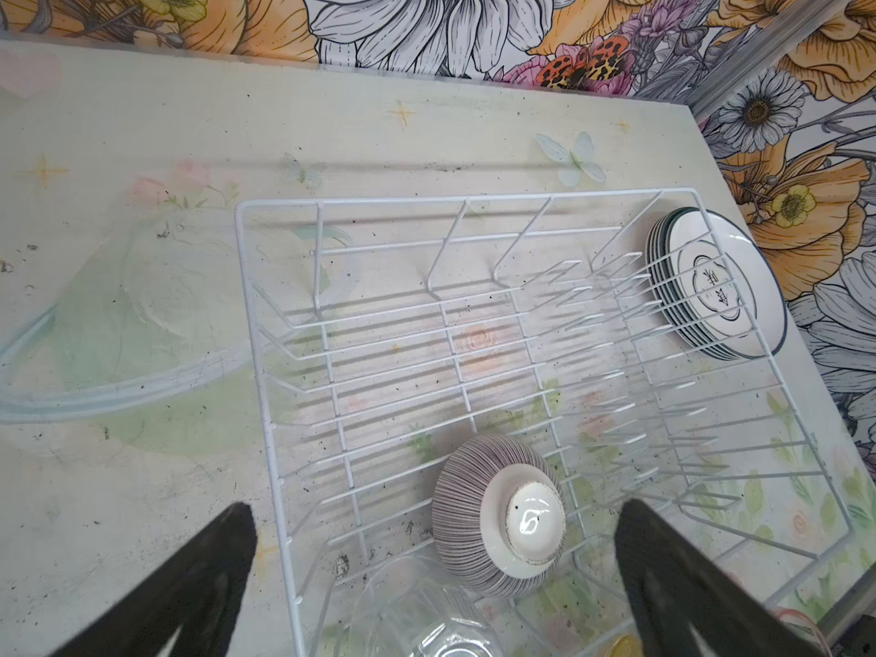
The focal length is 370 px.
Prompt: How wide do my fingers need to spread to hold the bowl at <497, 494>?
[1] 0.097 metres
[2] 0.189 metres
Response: [1] 0.097 metres

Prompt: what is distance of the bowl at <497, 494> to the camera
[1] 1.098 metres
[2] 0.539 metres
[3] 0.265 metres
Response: [3] 0.265 metres

